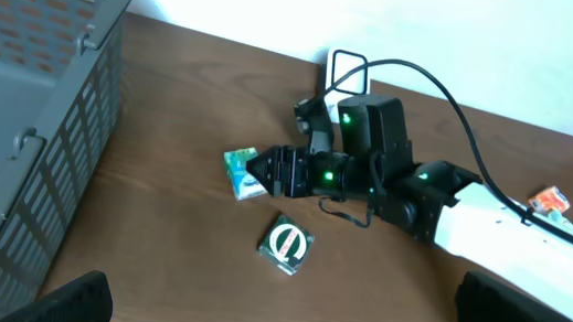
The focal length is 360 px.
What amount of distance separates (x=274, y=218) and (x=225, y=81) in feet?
0.914

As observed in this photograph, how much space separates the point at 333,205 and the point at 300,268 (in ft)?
0.413

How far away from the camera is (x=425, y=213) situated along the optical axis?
0.344 meters

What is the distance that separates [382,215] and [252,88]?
39.6 centimetres

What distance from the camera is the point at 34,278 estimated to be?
0.370 meters

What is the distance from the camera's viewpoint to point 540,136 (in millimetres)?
875

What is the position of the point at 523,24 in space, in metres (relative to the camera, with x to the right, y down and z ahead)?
(0.436, -0.250, 0.663)

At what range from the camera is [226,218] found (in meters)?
0.539

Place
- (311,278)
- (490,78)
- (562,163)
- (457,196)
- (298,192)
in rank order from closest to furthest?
(457,196) < (298,192) < (311,278) < (490,78) < (562,163)

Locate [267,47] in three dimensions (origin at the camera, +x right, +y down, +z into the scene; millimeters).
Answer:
(-39, -232, 739)

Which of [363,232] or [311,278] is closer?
[311,278]

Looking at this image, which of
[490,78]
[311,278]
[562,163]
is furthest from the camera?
[562,163]

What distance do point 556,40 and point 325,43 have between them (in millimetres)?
438

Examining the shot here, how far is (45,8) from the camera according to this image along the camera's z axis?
46.0 cm

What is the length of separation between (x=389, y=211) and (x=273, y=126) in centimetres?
33.3

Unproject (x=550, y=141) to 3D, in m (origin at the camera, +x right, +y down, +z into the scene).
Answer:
(0.643, -0.047, 0.877)

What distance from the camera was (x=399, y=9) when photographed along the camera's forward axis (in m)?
0.650

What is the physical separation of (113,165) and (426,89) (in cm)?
66.4

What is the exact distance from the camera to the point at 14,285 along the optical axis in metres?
0.321

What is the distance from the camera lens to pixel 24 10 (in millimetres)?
472

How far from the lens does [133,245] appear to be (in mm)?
480

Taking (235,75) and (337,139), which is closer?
(337,139)

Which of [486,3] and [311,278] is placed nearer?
[311,278]
